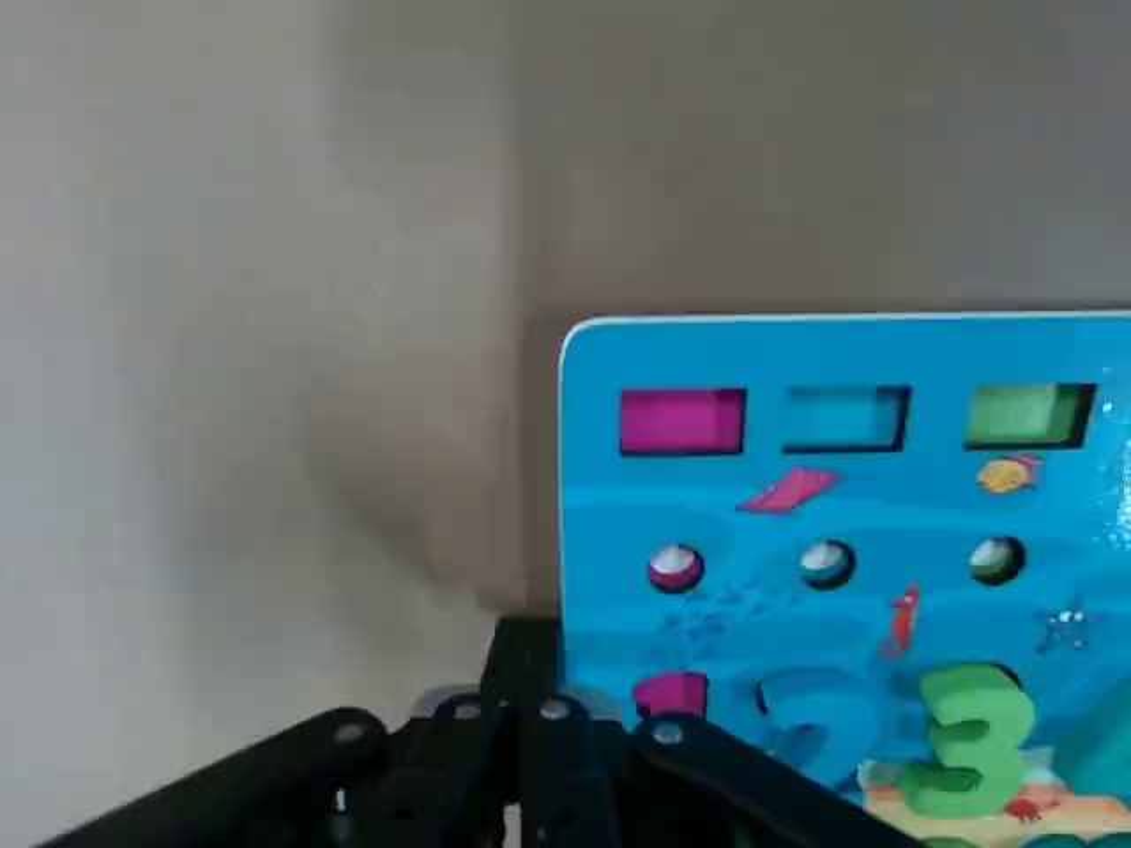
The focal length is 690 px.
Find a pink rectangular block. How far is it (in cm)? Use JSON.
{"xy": [681, 419], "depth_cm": 13.9}
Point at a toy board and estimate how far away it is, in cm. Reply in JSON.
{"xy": [845, 529], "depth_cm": 14.7}
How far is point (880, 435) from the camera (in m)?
0.141
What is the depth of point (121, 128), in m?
0.123
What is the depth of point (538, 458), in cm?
14.4
